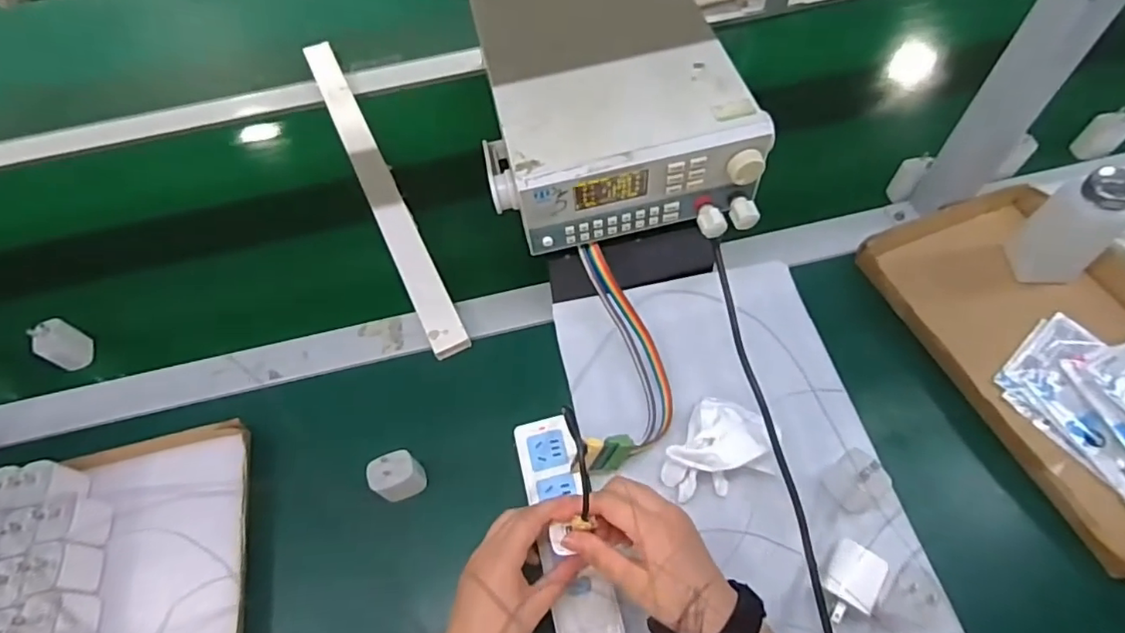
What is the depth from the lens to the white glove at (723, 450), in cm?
52.0
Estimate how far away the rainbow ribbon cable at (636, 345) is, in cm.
55.9
